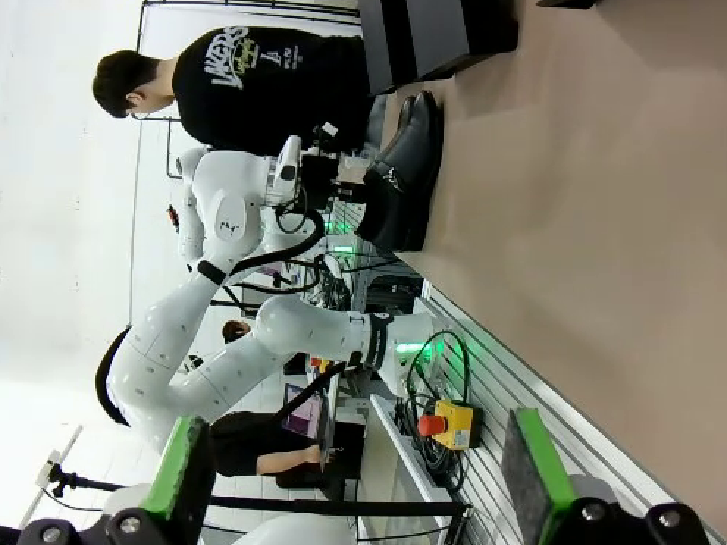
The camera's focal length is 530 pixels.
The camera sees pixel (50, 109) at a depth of 3.90 m.
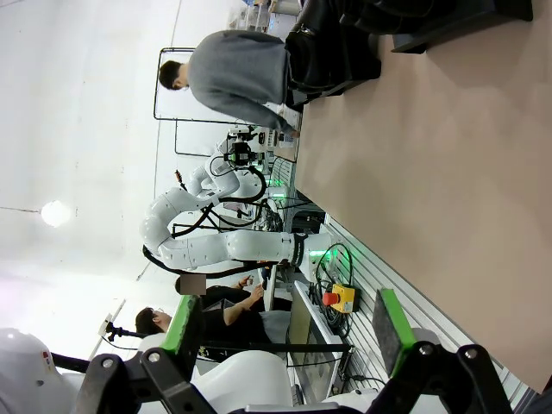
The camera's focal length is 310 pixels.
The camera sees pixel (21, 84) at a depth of 3.39 m.
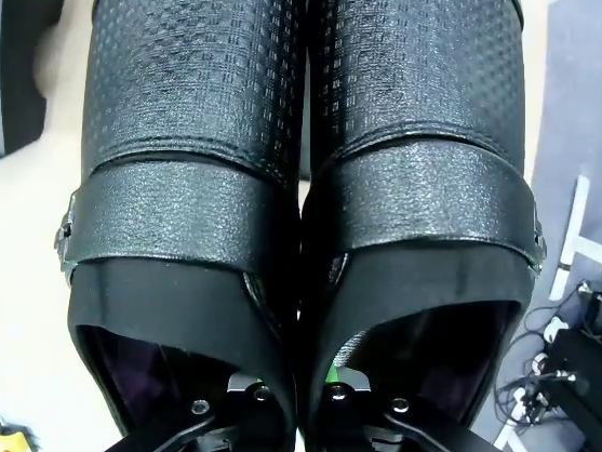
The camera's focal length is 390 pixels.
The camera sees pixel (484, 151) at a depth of 0.09 m.
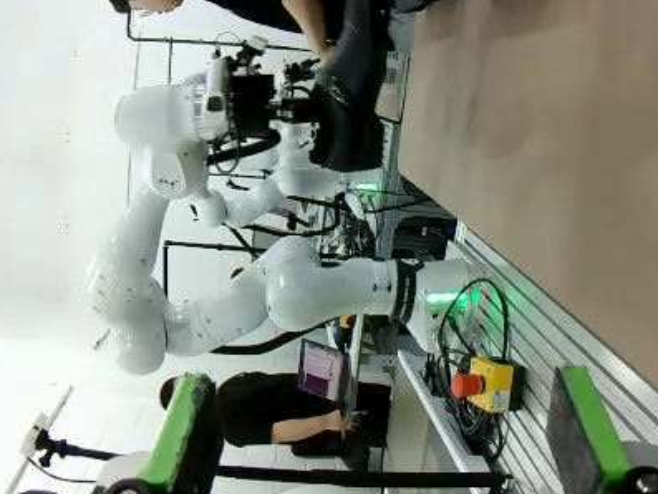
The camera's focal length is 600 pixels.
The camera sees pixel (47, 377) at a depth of 3.93 m.
